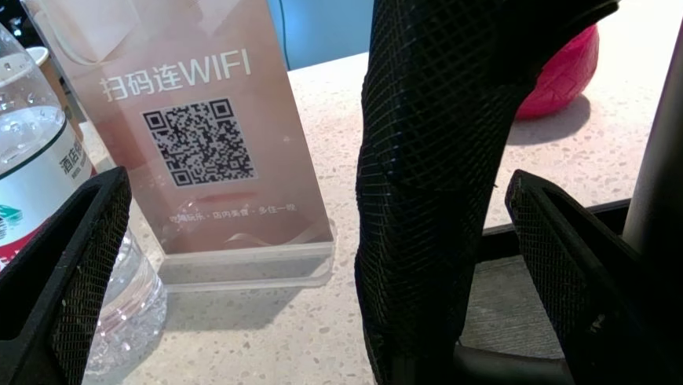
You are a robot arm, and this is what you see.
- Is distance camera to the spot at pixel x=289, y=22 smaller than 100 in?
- yes
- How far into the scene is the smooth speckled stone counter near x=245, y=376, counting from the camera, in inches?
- That's 8.8 in.
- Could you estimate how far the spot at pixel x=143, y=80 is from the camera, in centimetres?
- About 21.9 cm from the camera.
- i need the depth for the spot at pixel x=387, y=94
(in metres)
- Approximately 0.071 m.
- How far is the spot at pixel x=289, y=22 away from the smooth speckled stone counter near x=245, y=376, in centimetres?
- About 150.8 cm.
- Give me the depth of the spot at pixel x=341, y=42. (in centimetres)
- The camera is 165.3 cm from the spot at pixel x=341, y=42.
